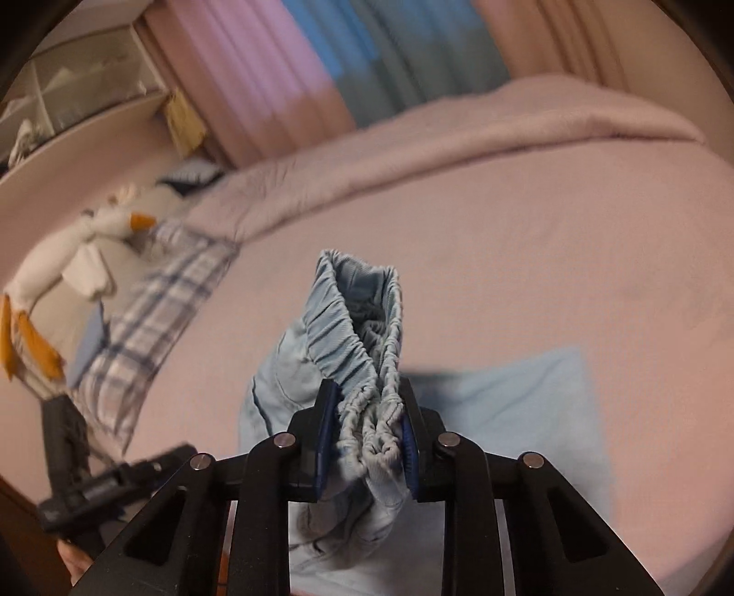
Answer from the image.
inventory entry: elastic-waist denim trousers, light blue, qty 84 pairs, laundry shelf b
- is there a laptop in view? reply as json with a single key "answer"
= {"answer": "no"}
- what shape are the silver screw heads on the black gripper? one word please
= round
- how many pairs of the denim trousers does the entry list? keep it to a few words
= 84 pairs
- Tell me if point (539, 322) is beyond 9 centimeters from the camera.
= Yes
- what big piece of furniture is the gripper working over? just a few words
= a bed with pink bedding
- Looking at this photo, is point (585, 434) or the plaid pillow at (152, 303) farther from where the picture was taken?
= plaid pillow at (152, 303)
